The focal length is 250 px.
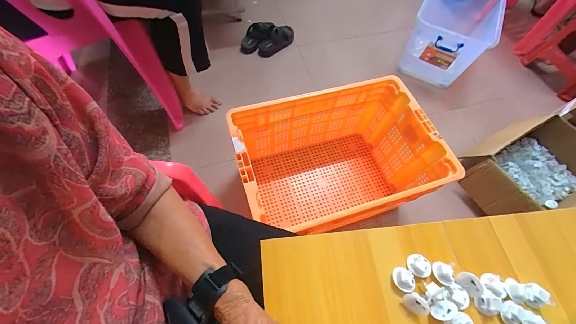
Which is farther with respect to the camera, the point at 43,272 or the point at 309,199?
the point at 309,199

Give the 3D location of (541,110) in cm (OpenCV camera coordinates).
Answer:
(118.8, -24.0, 115.2)

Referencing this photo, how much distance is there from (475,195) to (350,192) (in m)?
0.462

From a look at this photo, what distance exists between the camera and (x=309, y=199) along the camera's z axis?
94.4cm

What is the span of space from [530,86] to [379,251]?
1.407 m

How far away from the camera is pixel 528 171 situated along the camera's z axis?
101.2 centimetres

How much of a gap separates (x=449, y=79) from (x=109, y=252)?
146.4 cm

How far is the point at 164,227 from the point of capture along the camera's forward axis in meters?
0.325

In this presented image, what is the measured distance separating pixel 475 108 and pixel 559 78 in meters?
0.685

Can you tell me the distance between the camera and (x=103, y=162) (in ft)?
0.783

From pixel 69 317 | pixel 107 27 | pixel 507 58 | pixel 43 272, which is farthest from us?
pixel 507 58

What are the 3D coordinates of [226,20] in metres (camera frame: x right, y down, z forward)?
(-0.368, -0.851, 1.486)

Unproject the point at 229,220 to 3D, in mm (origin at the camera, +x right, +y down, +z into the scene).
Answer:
(-117, 116, 493)

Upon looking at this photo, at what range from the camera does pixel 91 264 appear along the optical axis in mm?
251

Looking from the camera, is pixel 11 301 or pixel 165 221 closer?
pixel 11 301

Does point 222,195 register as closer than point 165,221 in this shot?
No

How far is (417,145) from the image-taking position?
787 mm

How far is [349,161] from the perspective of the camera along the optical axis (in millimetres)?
1030

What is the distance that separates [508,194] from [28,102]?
3.885 feet

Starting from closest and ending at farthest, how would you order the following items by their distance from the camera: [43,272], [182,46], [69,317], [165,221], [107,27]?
[43,272], [69,317], [165,221], [107,27], [182,46]

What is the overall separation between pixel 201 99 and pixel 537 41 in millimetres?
1735

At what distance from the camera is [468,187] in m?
0.936

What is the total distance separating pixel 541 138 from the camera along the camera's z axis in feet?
3.413
